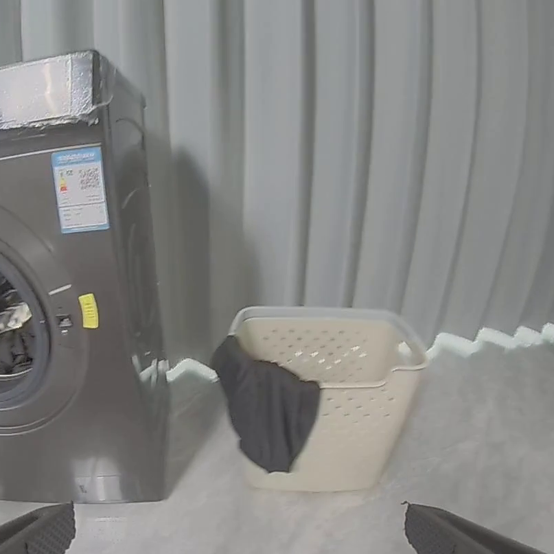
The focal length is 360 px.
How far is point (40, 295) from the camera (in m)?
0.508
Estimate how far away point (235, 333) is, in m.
0.752
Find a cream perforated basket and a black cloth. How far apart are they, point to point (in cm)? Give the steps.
Cream perforated basket: pixel (366, 360), depth ~ 85.0 cm
Black cloth: pixel (270, 404), depth ~ 60.1 cm
Offset across the image ~ 27.2 cm
Depth offset = 85.0 - 60.1 = 24.9 cm
Total distance = sqrt(offset across the image**2 + depth offset**2) = sqrt(27.2**2 + 24.9**2) = 36.9 cm
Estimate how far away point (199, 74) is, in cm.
82.4
